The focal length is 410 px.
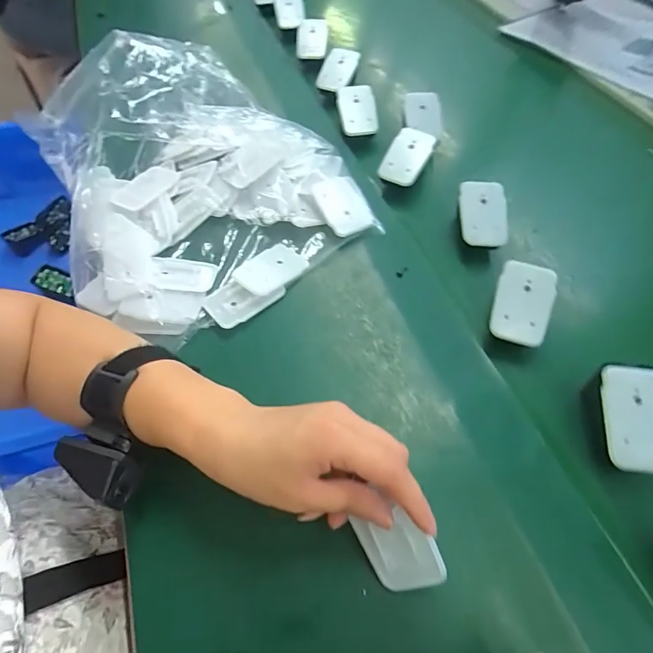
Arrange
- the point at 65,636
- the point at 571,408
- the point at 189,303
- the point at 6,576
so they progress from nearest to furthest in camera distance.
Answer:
the point at 6,576
the point at 65,636
the point at 571,408
the point at 189,303

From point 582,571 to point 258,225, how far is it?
14.97 inches

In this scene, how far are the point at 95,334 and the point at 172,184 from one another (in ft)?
0.680

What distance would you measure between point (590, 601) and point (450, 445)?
0.127 metres

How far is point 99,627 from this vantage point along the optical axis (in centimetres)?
27.9

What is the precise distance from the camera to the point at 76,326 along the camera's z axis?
0.293 m

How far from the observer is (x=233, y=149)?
1.428 feet

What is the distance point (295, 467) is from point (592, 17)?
0.849 m

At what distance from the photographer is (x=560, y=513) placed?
0.282 metres

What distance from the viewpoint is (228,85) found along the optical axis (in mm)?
450

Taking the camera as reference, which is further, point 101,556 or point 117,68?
point 117,68

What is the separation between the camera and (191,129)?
41.6 cm

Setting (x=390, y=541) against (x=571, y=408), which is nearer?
(x=390, y=541)

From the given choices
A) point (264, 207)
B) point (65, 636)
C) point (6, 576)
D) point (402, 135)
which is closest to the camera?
point (6, 576)

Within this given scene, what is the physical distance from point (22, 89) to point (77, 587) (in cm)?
263.2

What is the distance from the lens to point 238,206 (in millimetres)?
397

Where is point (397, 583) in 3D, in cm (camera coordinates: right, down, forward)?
(4.4, 15.8, 25.0)

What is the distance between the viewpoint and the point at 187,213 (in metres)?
0.407

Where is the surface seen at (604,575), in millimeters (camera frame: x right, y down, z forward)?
(183, 164, 268)

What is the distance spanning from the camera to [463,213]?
1.289 ft

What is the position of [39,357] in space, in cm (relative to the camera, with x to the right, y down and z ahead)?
(-20.5, 2.2, 28.9)

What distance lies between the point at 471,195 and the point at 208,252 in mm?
264

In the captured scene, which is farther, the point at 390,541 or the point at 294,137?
the point at 294,137
